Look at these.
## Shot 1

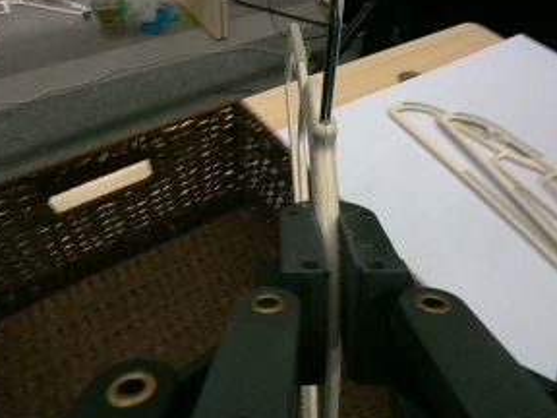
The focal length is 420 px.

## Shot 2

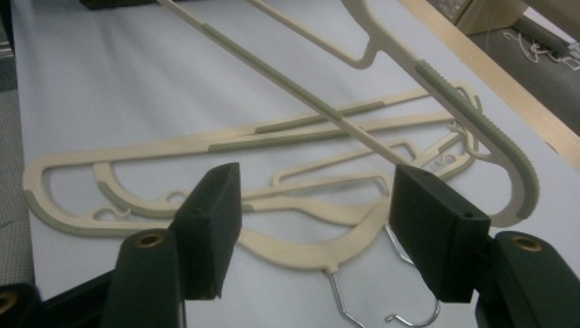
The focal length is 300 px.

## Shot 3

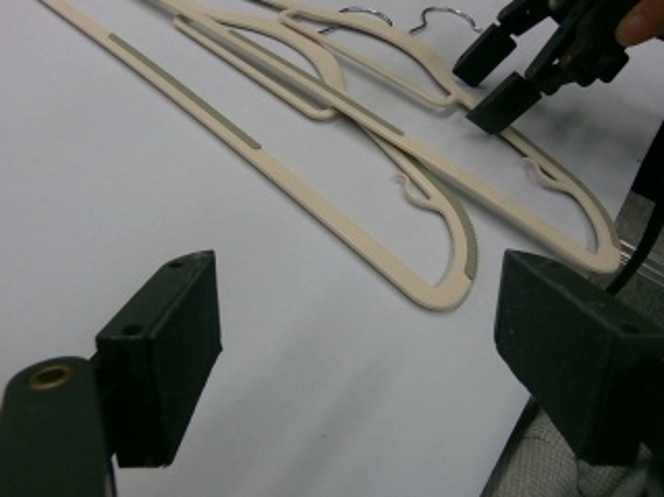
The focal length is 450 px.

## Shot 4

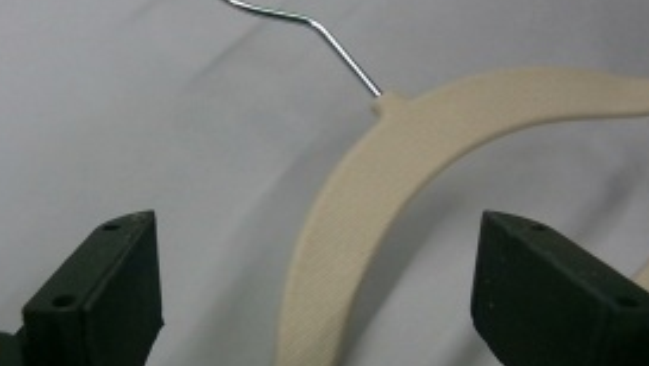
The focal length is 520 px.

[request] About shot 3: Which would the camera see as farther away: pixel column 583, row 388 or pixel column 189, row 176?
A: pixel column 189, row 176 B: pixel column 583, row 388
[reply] A
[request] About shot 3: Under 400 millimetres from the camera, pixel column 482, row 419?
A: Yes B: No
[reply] A
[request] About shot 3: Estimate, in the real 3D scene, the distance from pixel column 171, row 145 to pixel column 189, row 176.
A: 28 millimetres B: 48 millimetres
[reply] A
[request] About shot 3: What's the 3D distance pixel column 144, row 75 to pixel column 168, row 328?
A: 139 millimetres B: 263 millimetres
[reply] B
